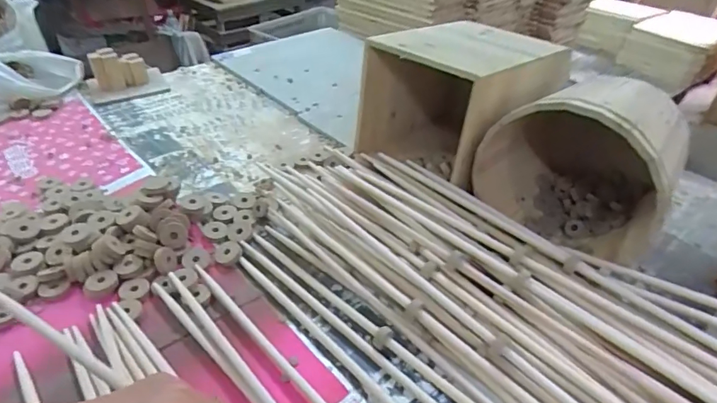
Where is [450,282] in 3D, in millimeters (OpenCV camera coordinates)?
(104, 91, 513)

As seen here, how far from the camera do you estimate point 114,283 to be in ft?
1.850

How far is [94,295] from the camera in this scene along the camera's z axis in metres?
0.554

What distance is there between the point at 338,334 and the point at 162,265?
0.247 meters

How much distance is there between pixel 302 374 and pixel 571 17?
60.92 inches

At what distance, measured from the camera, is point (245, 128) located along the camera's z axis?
2.985 feet

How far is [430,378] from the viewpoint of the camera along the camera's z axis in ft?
1.600

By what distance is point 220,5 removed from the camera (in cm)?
251.0

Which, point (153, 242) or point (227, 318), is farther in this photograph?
point (153, 242)

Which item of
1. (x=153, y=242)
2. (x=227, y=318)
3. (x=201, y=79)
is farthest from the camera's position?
(x=201, y=79)

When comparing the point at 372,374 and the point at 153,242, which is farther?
the point at 153,242

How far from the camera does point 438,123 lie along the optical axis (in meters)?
0.870

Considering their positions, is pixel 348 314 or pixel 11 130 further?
pixel 11 130

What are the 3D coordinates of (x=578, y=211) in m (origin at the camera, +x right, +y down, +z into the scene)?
(0.324, 0.015, 0.671)

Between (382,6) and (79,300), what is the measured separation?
1.076m

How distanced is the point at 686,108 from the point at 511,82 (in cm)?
212.2

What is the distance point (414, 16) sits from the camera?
1240mm

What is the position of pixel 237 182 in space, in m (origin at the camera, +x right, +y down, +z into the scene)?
(-0.204, -0.033, 0.771)

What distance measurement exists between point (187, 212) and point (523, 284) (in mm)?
460

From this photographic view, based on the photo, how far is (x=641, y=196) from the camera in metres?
0.664

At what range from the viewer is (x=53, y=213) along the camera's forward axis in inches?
26.42

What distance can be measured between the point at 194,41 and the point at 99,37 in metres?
0.438

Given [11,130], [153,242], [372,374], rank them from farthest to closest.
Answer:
[11,130] > [153,242] > [372,374]
